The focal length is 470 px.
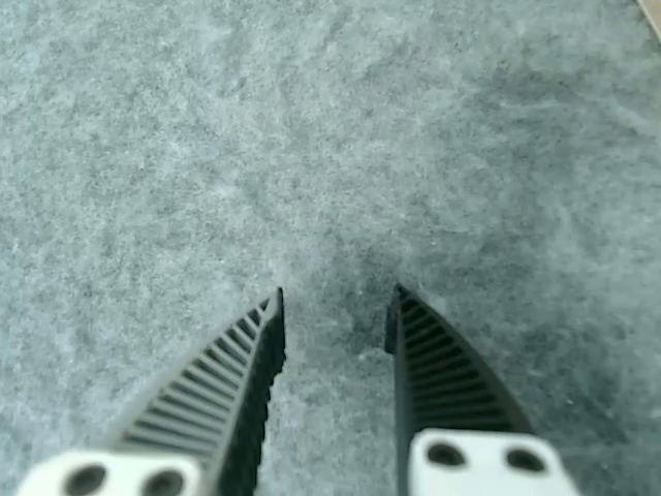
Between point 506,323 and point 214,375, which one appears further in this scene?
point 506,323

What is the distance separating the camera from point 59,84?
0.616 feet

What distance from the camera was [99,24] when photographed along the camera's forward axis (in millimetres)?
189

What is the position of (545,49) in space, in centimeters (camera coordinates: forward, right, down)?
(14.6, 6.8, -6.3)

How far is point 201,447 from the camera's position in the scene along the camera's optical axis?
0.073m

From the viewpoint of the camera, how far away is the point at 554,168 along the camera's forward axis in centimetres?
13.9

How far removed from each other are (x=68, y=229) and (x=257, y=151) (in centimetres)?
7.8

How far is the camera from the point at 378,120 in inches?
6.09

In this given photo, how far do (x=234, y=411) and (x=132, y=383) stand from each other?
95mm

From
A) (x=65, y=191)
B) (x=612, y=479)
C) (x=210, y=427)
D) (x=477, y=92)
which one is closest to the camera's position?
(x=210, y=427)

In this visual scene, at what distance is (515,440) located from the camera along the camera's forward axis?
0.086 meters

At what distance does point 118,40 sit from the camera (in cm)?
18.5

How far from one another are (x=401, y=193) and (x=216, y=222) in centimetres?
6.4

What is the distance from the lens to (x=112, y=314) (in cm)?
16.5

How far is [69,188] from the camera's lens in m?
0.178

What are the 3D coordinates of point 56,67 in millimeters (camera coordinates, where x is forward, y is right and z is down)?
(190, -111, -74)

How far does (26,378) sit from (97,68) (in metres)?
0.120

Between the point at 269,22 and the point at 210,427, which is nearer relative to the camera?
the point at 210,427

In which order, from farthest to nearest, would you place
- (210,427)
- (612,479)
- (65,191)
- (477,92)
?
(65,191), (477,92), (612,479), (210,427)

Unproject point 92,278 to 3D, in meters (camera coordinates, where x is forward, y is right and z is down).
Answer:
(0.169, -0.085, 0.010)

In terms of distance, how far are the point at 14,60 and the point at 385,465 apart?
214mm
